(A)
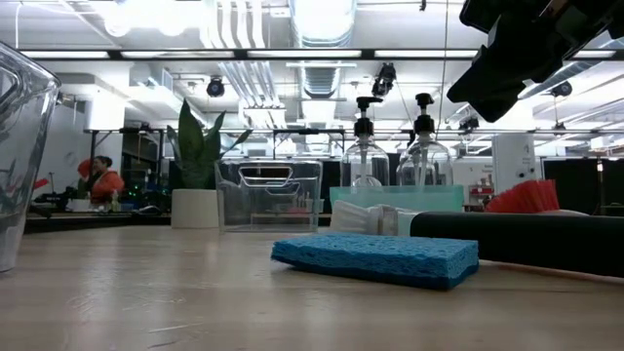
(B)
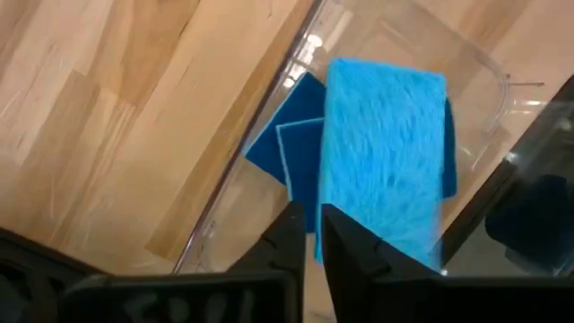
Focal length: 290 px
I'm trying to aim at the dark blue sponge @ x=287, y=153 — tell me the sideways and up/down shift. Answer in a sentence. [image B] Aligning the claw with the dark blue sponge @ x=287, y=153 in the gripper's frame takes 12 millimetres to the left and 5 millimetres up.
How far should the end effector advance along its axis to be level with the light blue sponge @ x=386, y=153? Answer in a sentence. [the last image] The approach depth from the fingertips to the light blue sponge @ x=386, y=153 is about 38 millimetres.
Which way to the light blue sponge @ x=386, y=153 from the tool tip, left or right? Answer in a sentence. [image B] To bring the tool in line with the light blue sponge @ x=386, y=153, nudge it right.
